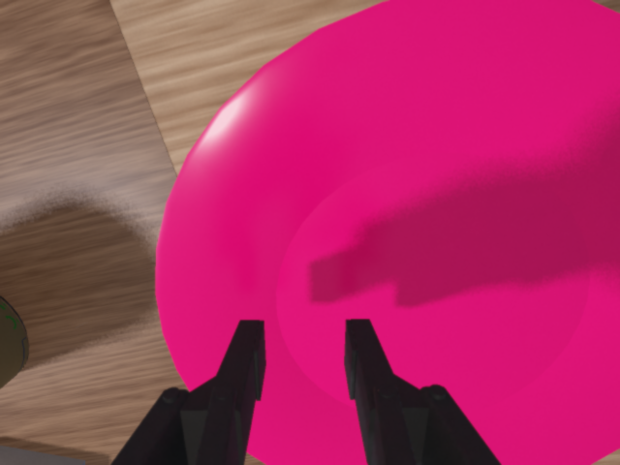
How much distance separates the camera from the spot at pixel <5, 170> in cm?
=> 15.7
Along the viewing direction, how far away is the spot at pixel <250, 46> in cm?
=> 13.5
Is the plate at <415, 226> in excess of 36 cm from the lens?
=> No
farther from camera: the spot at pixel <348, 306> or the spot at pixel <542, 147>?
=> spot at pixel <348, 306>
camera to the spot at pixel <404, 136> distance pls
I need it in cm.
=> 13.7
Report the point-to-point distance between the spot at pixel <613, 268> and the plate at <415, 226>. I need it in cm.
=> 9.3
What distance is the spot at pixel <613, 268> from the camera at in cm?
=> 15.4
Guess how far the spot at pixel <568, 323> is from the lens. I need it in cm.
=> 16.8
